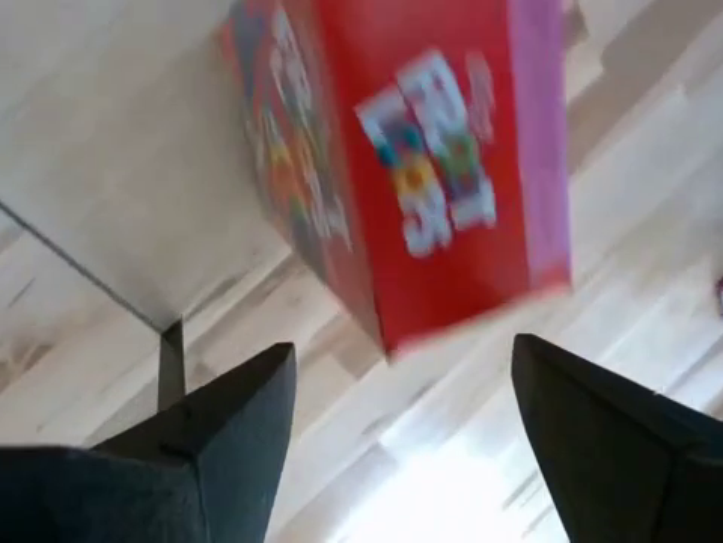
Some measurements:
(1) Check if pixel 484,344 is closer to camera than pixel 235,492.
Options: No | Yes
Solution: No
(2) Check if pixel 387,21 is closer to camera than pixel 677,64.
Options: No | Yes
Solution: Yes
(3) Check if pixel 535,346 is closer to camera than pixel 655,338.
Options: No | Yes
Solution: Yes
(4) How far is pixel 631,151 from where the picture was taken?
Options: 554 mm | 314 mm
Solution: 314 mm
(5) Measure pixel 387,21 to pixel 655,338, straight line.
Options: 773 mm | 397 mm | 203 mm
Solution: 397 mm
